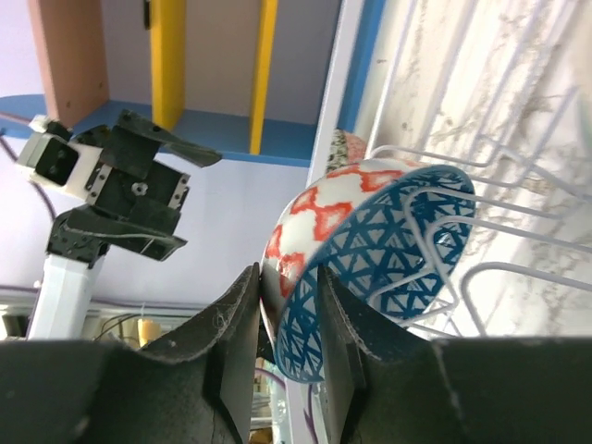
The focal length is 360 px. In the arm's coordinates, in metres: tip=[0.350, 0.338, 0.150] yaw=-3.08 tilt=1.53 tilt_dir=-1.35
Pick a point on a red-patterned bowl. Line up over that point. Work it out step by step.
Red-patterned bowl: at (370, 250)
Spot straight below the gripper: (566, 297)
Offset right in the image ≈ -0.013 m
Offset up in the image ≈ 0.022 m
Image right, in the arm's axes = (cos(yaw), sin(yaw)) = (cos(-3.08), sin(-3.08)) = (-0.998, -0.062)
Image up, in the arm's axes = (-sin(yaw), cos(yaw)) = (0.062, -0.998)
Move = offset right · image right + offset up · image up = -0.013 · (-0.998, -0.062) + 0.022 · (0.062, -0.998) = (0.014, -0.021) m
New position = tip + move = (0.350, 0.338) + (0.014, -0.021) = (0.364, 0.317) m
Length of the move = √(0.014² + (-0.021)²) = 0.025 m
Lined up before the move (within 0.02 m)? 0.025 ≥ 0.02, so no
